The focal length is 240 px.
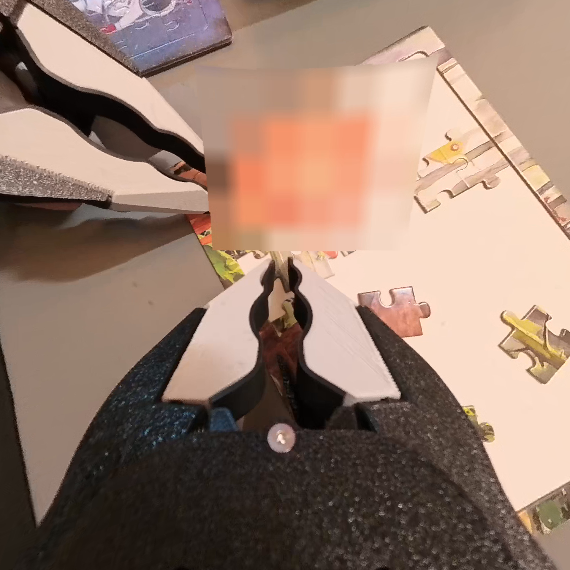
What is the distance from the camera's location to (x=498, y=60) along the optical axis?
16.7cm

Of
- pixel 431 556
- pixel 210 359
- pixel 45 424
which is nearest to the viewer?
pixel 431 556

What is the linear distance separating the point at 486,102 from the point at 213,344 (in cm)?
23.3

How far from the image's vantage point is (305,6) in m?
0.18

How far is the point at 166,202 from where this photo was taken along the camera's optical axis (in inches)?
5.08

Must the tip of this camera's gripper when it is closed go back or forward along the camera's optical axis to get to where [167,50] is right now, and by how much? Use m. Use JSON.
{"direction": "forward", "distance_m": 0.027}

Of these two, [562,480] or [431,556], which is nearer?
[431,556]

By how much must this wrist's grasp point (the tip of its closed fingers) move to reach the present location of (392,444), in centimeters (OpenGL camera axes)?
(2.3, -4.9, 10.2)

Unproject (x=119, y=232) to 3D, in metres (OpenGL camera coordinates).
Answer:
(-0.116, 0.037, -0.167)

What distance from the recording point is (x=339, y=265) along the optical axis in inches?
6.15

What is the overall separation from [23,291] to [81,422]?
98 millimetres

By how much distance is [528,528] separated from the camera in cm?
13.1

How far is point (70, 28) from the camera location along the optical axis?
103mm

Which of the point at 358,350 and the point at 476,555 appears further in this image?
the point at 358,350

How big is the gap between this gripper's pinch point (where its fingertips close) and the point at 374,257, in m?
0.06

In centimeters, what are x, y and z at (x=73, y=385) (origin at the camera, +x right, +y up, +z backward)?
(-13.8, -6.5, -15.5)

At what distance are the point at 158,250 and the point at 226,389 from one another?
0.435ft

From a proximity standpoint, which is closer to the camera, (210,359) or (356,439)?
(356,439)

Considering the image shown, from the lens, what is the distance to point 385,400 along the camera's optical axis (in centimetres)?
6.3

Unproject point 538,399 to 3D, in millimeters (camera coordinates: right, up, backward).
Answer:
(147, -67, -139)

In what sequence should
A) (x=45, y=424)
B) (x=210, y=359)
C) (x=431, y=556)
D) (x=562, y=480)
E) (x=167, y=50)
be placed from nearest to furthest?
(x=431, y=556) → (x=210, y=359) → (x=562, y=480) → (x=45, y=424) → (x=167, y=50)

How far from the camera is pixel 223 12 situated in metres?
0.18

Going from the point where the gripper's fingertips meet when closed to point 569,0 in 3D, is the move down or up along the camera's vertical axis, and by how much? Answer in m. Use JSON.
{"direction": "up", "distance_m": 0.186}

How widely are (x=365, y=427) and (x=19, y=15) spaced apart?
19.0 cm

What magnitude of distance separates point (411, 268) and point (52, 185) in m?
0.19

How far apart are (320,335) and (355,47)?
21.6 cm

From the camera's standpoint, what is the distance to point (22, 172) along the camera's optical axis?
3.62 inches
